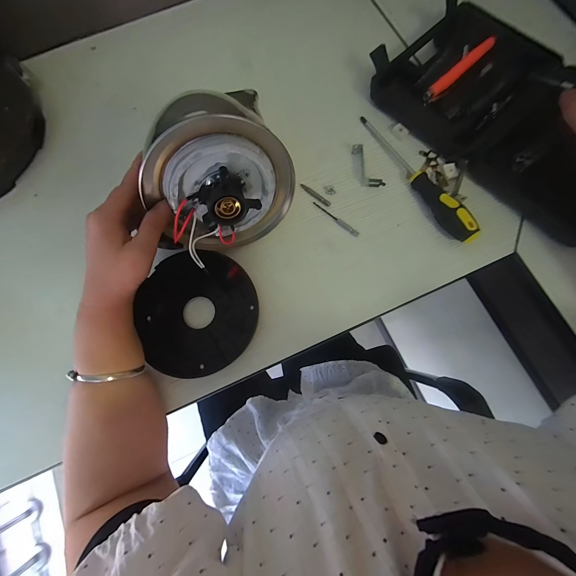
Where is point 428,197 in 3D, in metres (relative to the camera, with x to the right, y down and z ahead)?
(0.176, -0.114, 0.329)

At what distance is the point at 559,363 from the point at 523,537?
311 mm

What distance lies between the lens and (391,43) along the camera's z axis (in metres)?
0.40

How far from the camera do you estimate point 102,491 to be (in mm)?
229

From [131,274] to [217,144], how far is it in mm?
135

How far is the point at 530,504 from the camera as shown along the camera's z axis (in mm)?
168

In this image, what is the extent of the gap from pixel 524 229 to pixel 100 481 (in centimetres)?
52.8

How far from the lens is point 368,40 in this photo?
1.314ft

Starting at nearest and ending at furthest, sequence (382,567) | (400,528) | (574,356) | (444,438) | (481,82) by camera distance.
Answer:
(382,567), (400,528), (444,438), (574,356), (481,82)

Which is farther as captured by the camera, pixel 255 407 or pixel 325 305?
pixel 255 407

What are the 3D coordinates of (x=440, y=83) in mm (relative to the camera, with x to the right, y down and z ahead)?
(200, -267, 342)

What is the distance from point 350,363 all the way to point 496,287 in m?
0.27

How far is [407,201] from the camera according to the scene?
1.126ft

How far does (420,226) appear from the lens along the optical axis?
0.34m

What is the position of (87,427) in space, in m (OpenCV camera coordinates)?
(-0.175, 0.122, 0.229)

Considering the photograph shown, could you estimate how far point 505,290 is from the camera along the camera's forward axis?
372 millimetres

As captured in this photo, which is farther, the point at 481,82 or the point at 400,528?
the point at 481,82

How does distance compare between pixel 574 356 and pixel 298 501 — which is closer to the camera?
pixel 298 501

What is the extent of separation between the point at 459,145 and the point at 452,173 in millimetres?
34

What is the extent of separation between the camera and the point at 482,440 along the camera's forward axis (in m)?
0.22

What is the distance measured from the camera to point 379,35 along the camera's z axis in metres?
0.40

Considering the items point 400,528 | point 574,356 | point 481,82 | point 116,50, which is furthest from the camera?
point 116,50

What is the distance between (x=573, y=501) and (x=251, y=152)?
0.34 metres
